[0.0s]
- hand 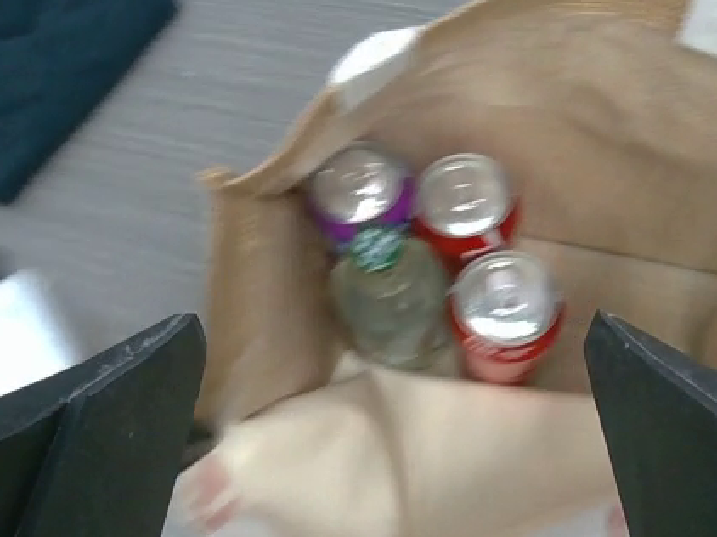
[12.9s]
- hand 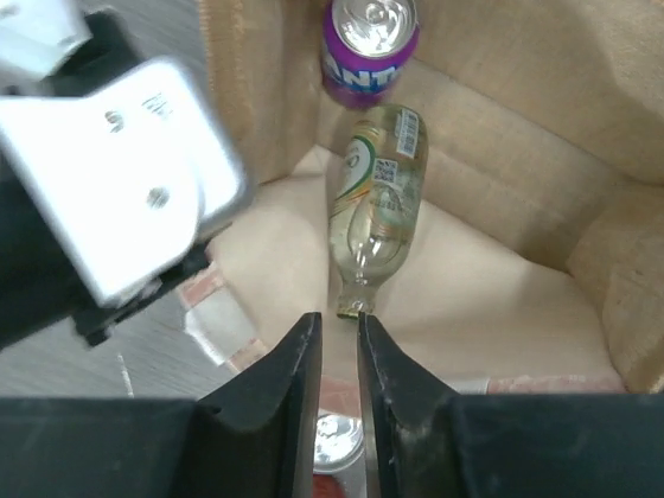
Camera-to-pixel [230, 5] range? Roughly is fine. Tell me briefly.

Looking through the camera, pixel [230, 5] is about 19 cm away.

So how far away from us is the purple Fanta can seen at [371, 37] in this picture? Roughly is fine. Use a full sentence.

The z-distance from the camera to the purple Fanta can seen at [371, 37] is 30 cm.

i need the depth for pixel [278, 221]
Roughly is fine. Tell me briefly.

Pixel [278, 221] lies at roughly 30 cm from the camera.

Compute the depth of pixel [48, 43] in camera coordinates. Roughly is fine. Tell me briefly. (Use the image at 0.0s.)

The camera's distance to pixel [48, 43] comes out to 58 cm.

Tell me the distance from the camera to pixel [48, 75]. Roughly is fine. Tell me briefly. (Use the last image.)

The camera is separated from pixel [48, 75] by 11 cm.

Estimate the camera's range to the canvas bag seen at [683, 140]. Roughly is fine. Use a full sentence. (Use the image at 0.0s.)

Looking through the camera, the canvas bag seen at [683, 140] is about 31 cm away.

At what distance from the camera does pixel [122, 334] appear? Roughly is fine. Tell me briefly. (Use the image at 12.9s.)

From the lens, pixel [122, 334] is about 39 cm away.

